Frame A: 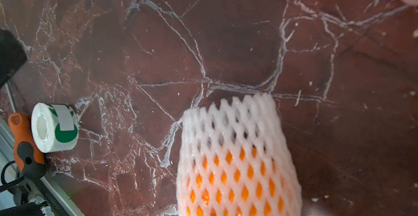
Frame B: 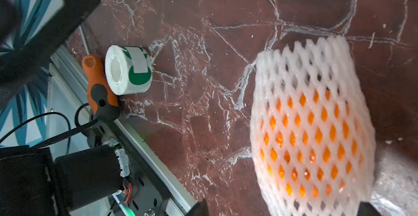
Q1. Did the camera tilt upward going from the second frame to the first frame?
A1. yes

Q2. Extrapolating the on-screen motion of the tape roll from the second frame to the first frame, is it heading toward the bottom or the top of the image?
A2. the bottom

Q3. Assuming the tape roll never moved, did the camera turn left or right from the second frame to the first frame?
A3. right

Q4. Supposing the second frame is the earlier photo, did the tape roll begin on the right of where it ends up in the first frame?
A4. yes

